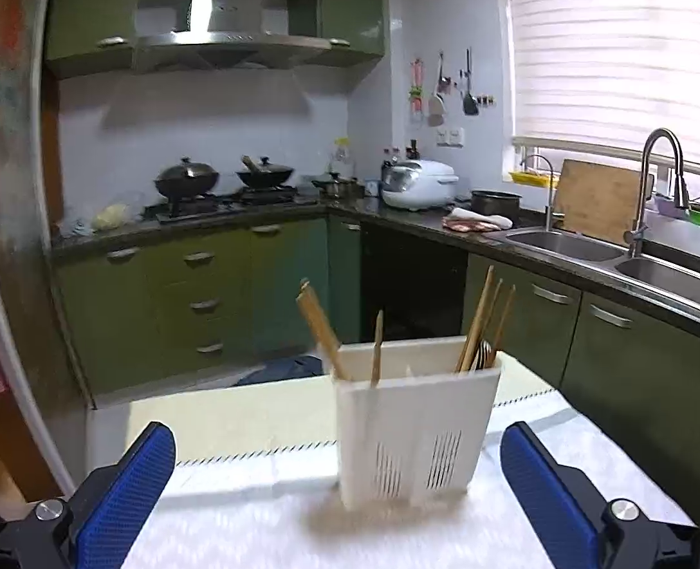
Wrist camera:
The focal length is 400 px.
So how far away from us is the surface at (342,20) in this picture? Answer: 1.81 m
Is the camera more than 3 m away from the surface at (405,27)? Return a boolean. Answer: false
Taking the surface at (371,504) as the closer one, how much farther is the surface at (423,280)? Answer: 1.05 m
Which is farther away in this picture, the surface at (398,154) or the surface at (561,484)? Answer: the surface at (398,154)
Estimate the true distance between the surface at (398,154) and the surface at (73,165). Answer: 1.77 m
Let me know the depth of the surface at (73,165). Answer: 1.64 m
